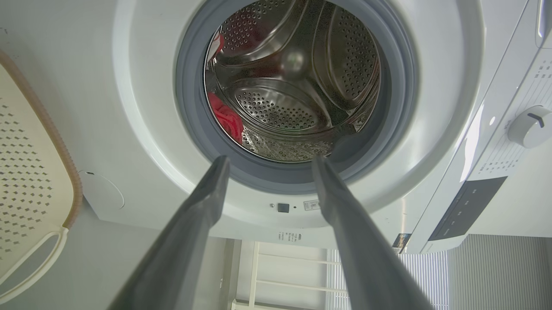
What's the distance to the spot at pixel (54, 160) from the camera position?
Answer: Somewhere near 31.5 centimetres.
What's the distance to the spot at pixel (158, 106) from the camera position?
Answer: Somewhere near 34.6 centimetres.
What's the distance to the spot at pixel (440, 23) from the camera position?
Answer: Somewhere near 24.3 centimetres.
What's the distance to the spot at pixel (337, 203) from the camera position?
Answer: Somewhere near 7.9 centimetres.
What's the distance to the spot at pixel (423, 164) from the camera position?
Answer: Somewhere near 33.2 centimetres.
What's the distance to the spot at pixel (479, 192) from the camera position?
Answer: Somewhere near 34.9 centimetres.
